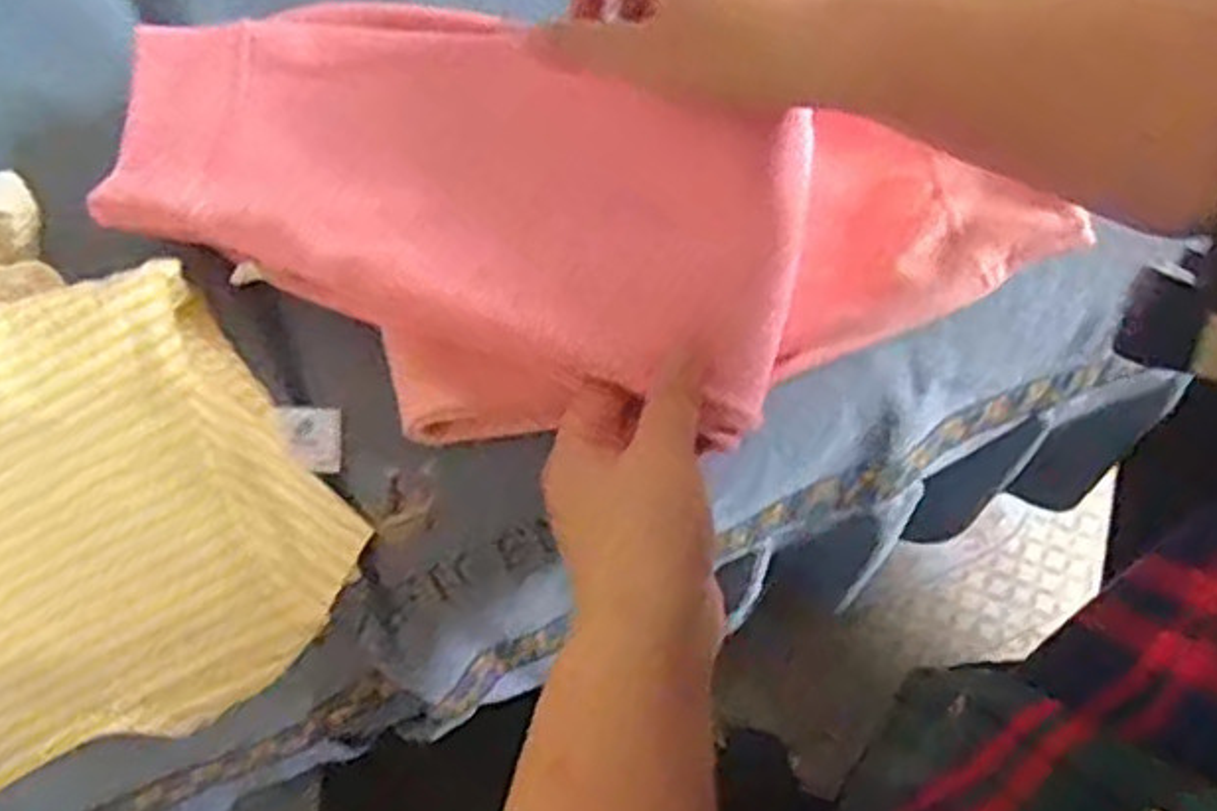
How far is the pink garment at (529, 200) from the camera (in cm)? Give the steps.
Endpoints: (135, 33), (1012, 278)
Physical size ≈ 35.4 cm
Apparent size = √((1012 − 135)² + (278 − 33)²) = 911 px
Focal length ≈ 1170 px
Distance = focal length × physical size ÷ apparent size = 1170 × 35.4 ÷ 911 = 45.5 cm
